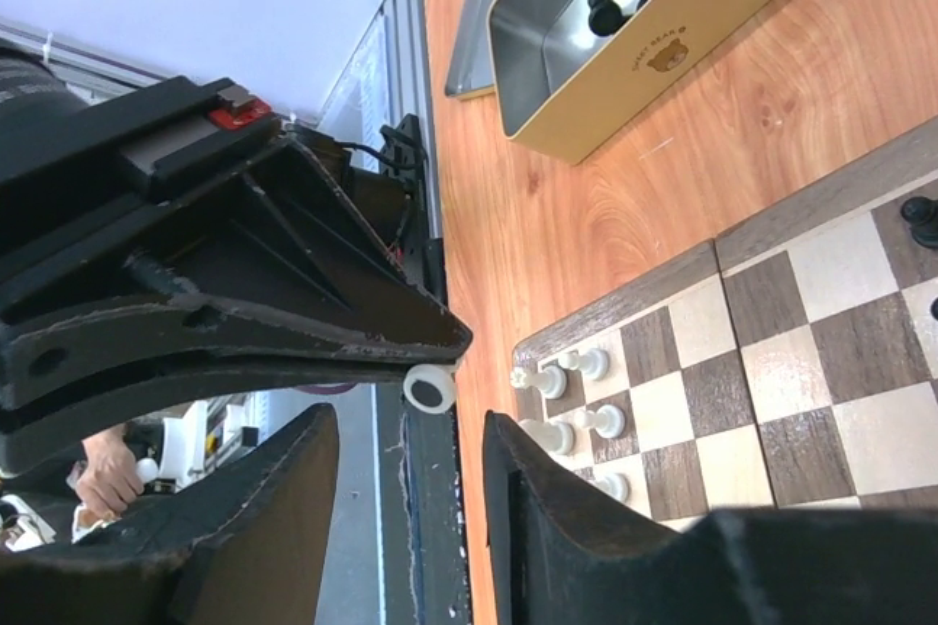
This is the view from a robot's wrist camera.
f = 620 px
Question for the scene: gripper goes 4cm ahead in its facing direction — is the board seen at 795,387 still beyond it? Return a boolean.
true
Question for the scene: gripper goes 23cm ahead in its facing direction — is the white pawn seen at 590,361 still beyond it? Return a boolean.
false
Question for the scene: gripper goes 22cm ahead in its facing direction — is the small pale silvery-white chess pawn seen at 548,380 still beyond it? Return a boolean.
false
My fingers vs the white pawn seen at 590,361: how far apart, left to right (cm)? Reply in plain English.
That's 8.3cm to the right.
gripper has to go left to reach the board seen at 795,387? Return a boolean.
false
